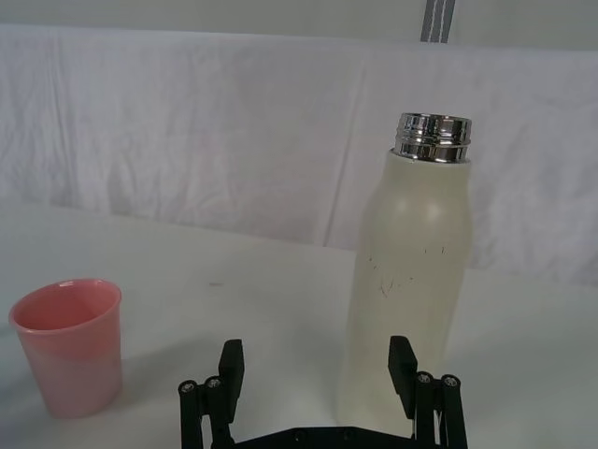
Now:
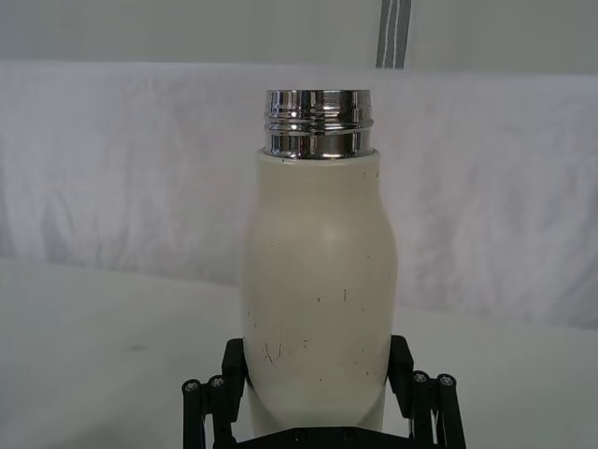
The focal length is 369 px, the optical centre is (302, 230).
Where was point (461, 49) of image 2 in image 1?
[505, 22]
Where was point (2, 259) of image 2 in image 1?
[76, 211]
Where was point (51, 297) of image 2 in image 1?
[130, 243]
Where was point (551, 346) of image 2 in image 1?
[580, 298]
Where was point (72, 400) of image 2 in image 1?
[174, 319]
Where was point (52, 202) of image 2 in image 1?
[118, 161]
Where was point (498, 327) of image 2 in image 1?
[531, 282]
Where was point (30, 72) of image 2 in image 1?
[103, 39]
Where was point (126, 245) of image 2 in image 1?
[185, 202]
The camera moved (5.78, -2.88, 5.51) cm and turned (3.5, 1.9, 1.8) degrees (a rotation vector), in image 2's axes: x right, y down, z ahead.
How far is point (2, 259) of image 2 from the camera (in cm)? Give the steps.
In image 1: (76, 211)
Lens distortion: small
Without the rotation = (76, 211) rotated by (-3.5, -1.9, -1.8) degrees = (59, 241)
Shift in x = 59 - 2 = 57 px
Pixels from centre = 59 - 302 = -243 px
Depth = (focal length × move right - pixels from centre × move ahead) / shift = (369 × 5.78 - (-243) × 5.51) / 57 = (2132.82 - (-1338.93)) / 57 = 3471.75 / 57 = 60.9 cm
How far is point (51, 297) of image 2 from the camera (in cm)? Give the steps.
In image 1: (130, 243)
Lens distortion: small
Without the rotation = (130, 243) rotated by (-3.5, -1.9, -1.8) degrees = (115, 272)
Shift in x = 115 - 51 = 64 px
Pixels from centre = 115 - 302 = -187 px
Depth = (focal length × move right - pixels from centre × move ahead) / shift = (369 × 5.78 - (-187) × 5.51) / 64 = (2132.82 - (-1030.37)) / 64 = 3163.19 / 64 = 49.4 cm
